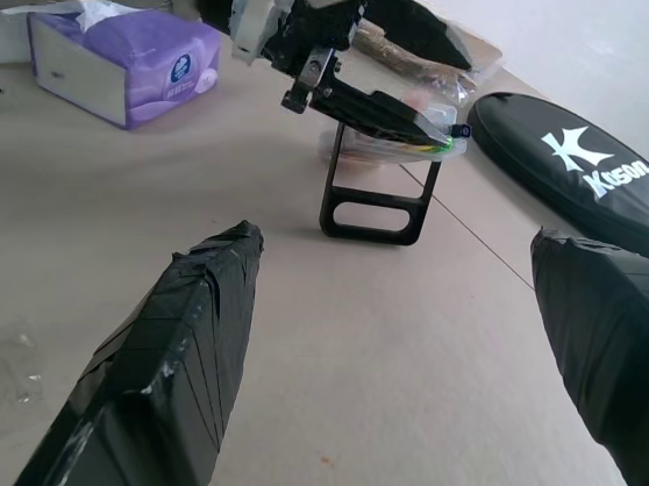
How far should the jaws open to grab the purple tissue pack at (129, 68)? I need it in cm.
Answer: Maybe 9 cm.
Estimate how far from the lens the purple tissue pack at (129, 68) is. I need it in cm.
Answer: Close to 33 cm.
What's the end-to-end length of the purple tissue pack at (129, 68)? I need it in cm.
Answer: 15 cm.
